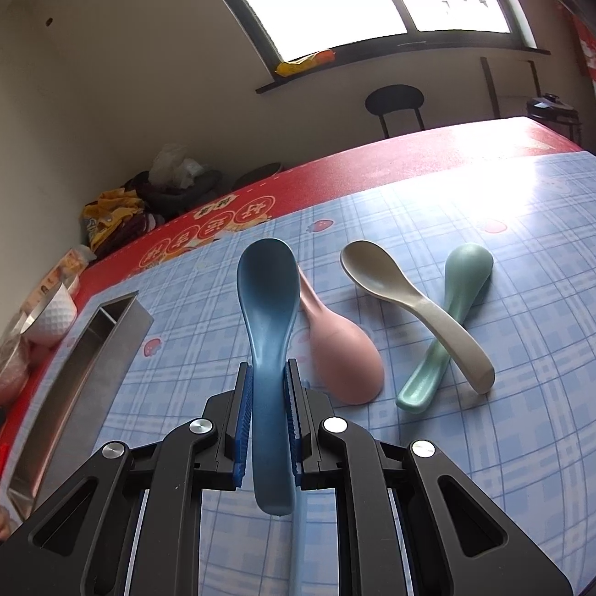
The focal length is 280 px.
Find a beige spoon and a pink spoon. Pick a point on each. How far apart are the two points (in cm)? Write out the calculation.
Beige spoon: pixel (366, 263), depth ≈ 20.0 cm
Pink spoon: pixel (346, 361), depth ≈ 15.0 cm
Gap in the image plane ≈ 6.9 cm
Depth gap = 20.0 − 15.0 = 5.0 cm
Straight-line distance = √(gap in the image plane² + depth gap²) = √(6.9² + 5.0²) = 8.5 cm
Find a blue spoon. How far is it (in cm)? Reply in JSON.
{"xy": [267, 278], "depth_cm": 15.5}
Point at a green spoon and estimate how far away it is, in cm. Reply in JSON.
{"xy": [468, 266], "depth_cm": 15.1}
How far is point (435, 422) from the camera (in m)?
0.116
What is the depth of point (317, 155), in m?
1.076
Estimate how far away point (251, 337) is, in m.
0.139
